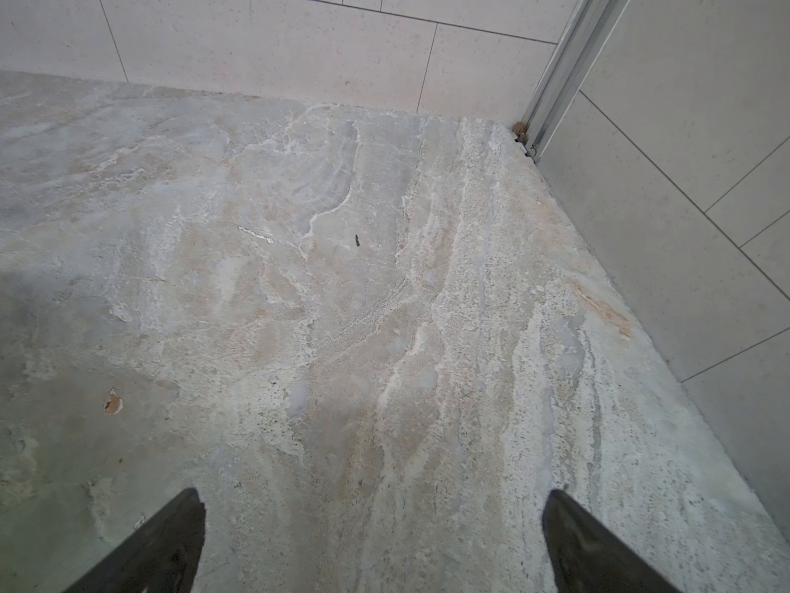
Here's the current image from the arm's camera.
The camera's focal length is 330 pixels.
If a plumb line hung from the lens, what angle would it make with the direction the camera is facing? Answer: about 41 degrees
